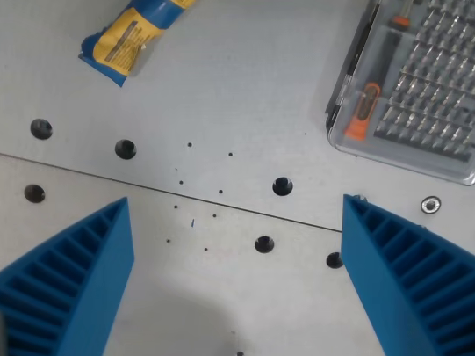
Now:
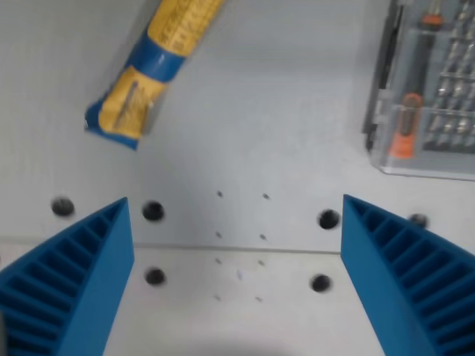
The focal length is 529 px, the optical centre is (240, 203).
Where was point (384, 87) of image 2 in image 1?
[351, 73]
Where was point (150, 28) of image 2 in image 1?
out of view
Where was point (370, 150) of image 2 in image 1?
[329, 128]
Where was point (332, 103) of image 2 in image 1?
[304, 79]
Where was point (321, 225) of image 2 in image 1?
[275, 191]
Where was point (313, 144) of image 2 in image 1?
[281, 114]
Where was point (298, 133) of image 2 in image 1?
[270, 101]
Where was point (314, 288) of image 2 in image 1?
[258, 248]
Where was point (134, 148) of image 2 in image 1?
[120, 85]
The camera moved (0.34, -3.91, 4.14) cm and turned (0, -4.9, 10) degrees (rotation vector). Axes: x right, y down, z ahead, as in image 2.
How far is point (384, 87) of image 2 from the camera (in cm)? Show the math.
In image 1: (351, 73)
Lens distortion: small
With the camera's turn undone = (351, 73) rotated by (0, 4.9, -10) degrees = (374, 49)
Parallax in y = 49 - 87 = -38 px
Pixels from centre = 49 - 203 = -154 px
Depth = (focal length · move down - pixels from centre · move ahead) / parallax = (529 · (-3.91) - (-154) · 4.14) / (-38) = (-2068.39 - (-637.56)) / (-38) = -1430.83 / (-38) = 37.7 cm
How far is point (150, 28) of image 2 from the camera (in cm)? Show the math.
In image 1: out of view, so can't triangulate
Depth ≈ 33.8 cm
